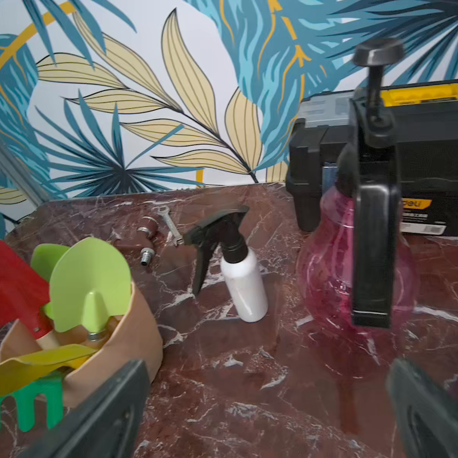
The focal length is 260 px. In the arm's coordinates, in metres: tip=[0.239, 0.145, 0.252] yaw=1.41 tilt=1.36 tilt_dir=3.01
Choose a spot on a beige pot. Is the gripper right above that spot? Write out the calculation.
Beige pot: at (133, 333)
Going straight down, the gripper lands: below the picture
Error right in the picture ≈ -0.174 m
Error up in the picture ≈ 0.106 m
Picture right, in the arm's axes = (cos(yaw), sin(yaw)) = (cos(1.41), sin(1.41)) = (0.160, 0.987)
Picture up, in the arm's axes = (-sin(yaw), cos(yaw)) = (-0.987, 0.160)
Move = error right × picture right + error up × picture up = -0.174 × (0.160, 0.987) + 0.106 × (-0.987, 0.160) = (-0.132, -0.155) m
New position = tip + move = (0.239, 0.145) + (-0.132, -0.155) = (0.107, -0.010) m
Distance to move = √((-0.132)² + (-0.155)²) = 0.204 m
Lined up (within 0.02 m)? 0.204 ≥ 0.02, so no
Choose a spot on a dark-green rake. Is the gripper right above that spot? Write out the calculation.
Dark-green rake: at (22, 404)
Going straight down, the gripper lands: below the picture
Error right in the picture ≈ -0.243 m
Error up in the picture ≈ 0.041 m
Picture right, in the arm's axes = (cos(yaw), sin(yaw)) = (cos(1.41), sin(1.41)) = (0.160, 0.987)
Picture up, in the arm's axes = (-sin(yaw), cos(yaw)) = (-0.987, 0.160)
Move = error right × picture right + error up × picture up = -0.243 × (0.160, 0.987) + 0.041 × (-0.987, 0.160) = (-0.079, -0.233) m
New position = tip + move = (0.239, 0.145) + (-0.079, -0.233) = (0.160, -0.088) m
Distance to move = √((-0.079)² + (-0.233)²) = 0.246 m
Lined up (within 0.02 m)? 0.246 ≥ 0.02, so no
